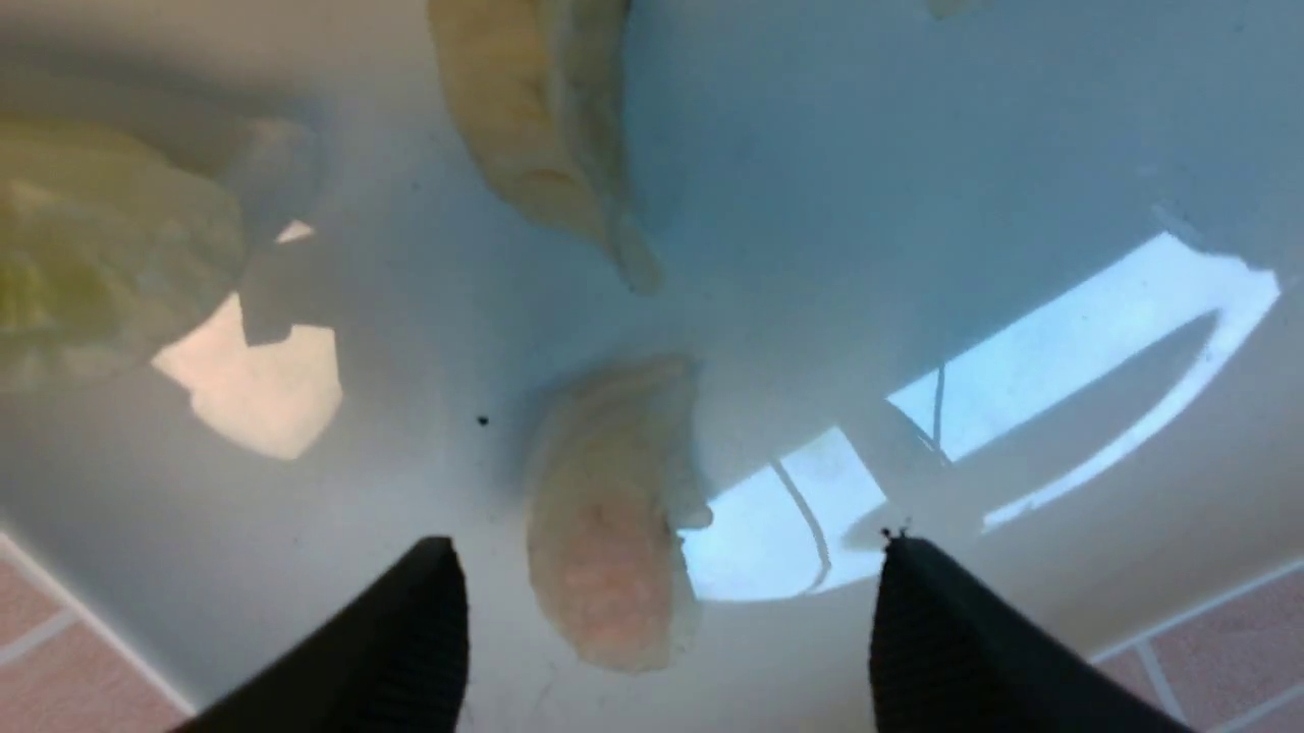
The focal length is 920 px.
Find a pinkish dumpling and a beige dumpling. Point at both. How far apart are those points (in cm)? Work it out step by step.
Pinkish dumpling: at (606, 519), depth ≈ 13.9 cm
Beige dumpling: at (541, 122), depth ≈ 10.1 cm
Gap across the image ≈ 5.0 cm
Depth gap = 13.9 − 10.1 = 3.8 cm
Straight-line distance = √(gap across the image² + depth gap²) = √(5.0² + 3.8²) = 6.3 cm
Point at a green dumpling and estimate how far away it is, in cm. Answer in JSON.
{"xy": [92, 255], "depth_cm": 9.9}
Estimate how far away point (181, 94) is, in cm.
10.8
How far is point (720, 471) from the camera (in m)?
0.15
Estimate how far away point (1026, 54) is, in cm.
12.6
